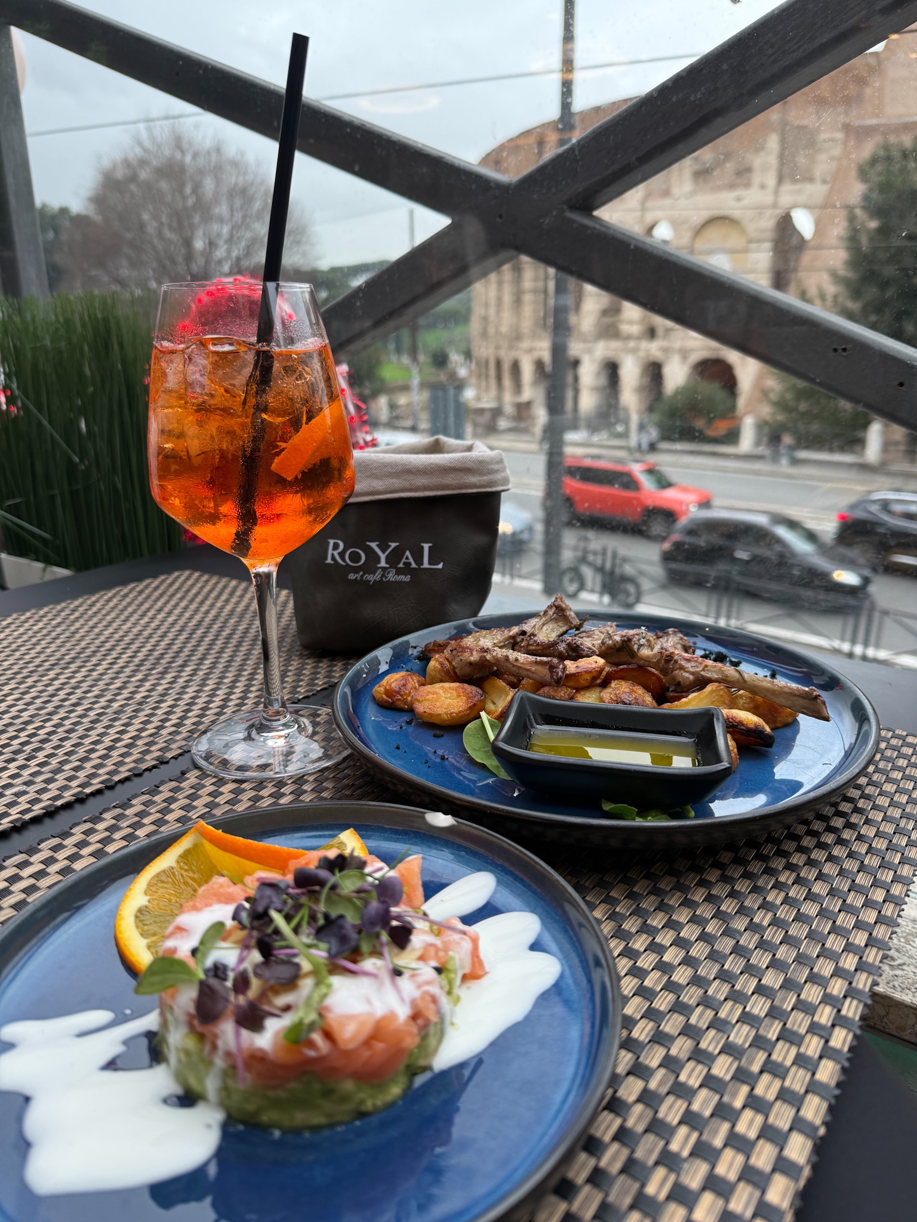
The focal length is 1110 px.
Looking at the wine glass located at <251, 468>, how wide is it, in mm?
93 millimeters.

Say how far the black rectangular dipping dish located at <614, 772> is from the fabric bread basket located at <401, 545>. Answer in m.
0.27 meters.

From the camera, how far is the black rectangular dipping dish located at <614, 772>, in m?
0.44 meters.

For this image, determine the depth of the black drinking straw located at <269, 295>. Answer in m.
0.50 meters.

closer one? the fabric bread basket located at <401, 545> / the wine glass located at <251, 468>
The wine glass.

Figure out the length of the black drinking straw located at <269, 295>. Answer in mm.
237 millimeters.

